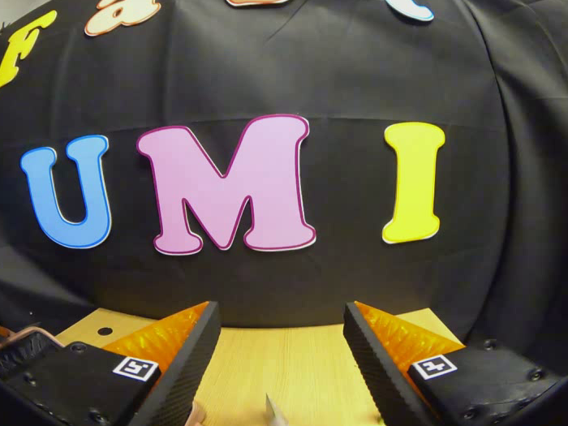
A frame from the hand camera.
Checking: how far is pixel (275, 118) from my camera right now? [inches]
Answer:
18.8in
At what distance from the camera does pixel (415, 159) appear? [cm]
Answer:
51.8cm
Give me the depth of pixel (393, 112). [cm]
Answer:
49.1cm
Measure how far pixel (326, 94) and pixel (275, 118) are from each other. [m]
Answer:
0.123m
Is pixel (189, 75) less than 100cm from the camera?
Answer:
Yes
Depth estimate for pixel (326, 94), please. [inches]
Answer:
18.7in
